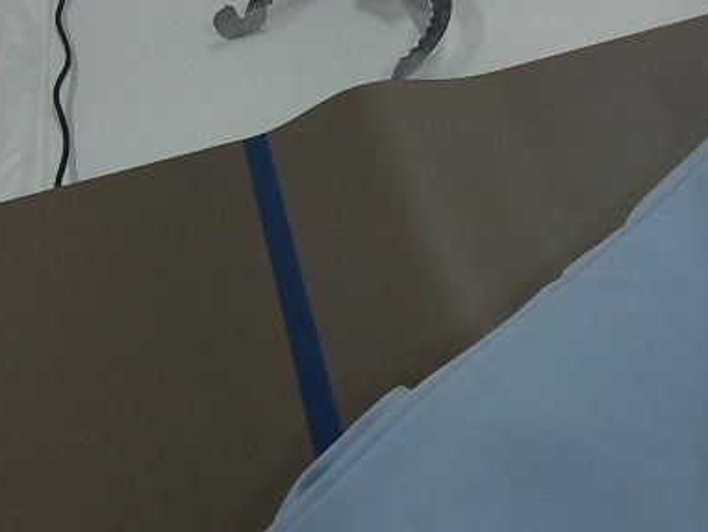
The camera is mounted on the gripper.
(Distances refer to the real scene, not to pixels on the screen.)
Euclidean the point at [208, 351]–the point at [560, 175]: 14.6 cm
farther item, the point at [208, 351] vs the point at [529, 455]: the point at [208, 351]
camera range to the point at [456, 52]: 53.3 cm
